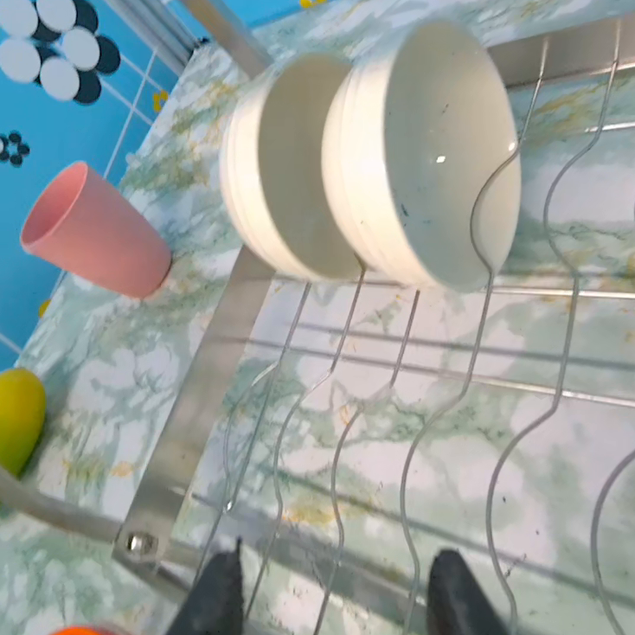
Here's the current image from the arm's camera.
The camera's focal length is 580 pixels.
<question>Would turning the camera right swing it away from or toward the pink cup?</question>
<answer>away from</answer>
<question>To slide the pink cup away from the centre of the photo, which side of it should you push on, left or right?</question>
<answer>right</answer>
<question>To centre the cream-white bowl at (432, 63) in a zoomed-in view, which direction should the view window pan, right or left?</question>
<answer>right</answer>
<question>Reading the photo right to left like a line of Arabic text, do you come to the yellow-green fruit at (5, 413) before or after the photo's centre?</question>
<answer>after</answer>
